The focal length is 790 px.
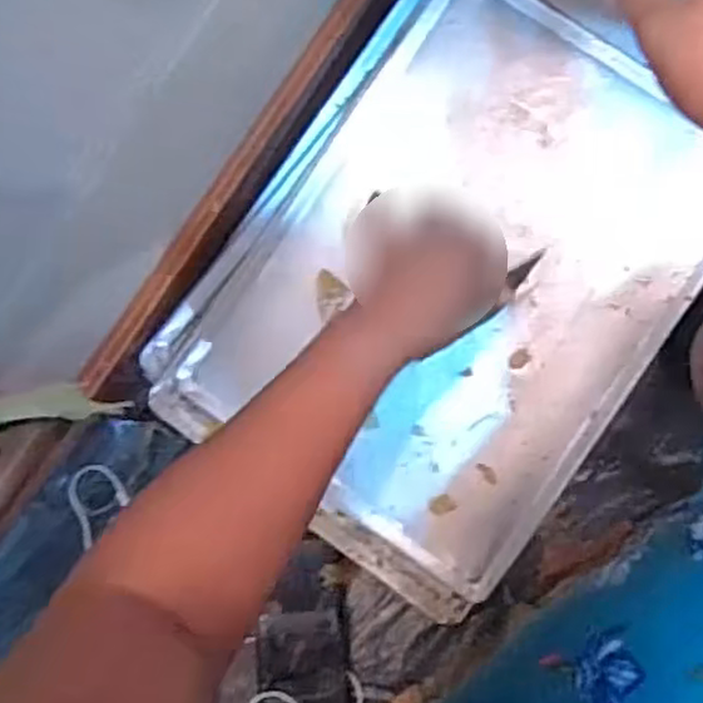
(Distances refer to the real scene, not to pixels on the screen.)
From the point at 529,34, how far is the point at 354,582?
0.536 metres

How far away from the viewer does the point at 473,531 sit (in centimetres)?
68.2

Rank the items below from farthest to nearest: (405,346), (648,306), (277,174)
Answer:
(277,174) > (648,306) > (405,346)

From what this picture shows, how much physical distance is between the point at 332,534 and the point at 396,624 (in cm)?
14.1

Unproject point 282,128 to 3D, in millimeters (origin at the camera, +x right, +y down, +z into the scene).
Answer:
(-60, -201, 706)

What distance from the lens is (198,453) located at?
432 millimetres

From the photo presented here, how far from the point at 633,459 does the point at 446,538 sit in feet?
0.564

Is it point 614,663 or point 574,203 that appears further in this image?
point 574,203

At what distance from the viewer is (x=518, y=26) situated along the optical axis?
0.655m

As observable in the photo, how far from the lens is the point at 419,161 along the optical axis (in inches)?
27.16

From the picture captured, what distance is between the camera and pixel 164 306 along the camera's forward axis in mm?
725

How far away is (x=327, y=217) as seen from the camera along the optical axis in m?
0.695

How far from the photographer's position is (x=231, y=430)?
17.38 inches

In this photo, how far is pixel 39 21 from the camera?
421 millimetres

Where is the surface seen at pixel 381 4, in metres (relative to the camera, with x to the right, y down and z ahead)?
(0.028, -0.319, 0.704)

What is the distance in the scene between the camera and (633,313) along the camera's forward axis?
650 mm

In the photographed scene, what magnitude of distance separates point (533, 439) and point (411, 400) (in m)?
0.108

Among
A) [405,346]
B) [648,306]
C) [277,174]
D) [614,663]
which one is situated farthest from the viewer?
[277,174]

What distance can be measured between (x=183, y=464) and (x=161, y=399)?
1.038 feet

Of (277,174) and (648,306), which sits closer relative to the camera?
(648,306)

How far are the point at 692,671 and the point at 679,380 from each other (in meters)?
0.394

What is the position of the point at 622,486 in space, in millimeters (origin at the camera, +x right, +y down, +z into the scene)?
(230, 113, 665)
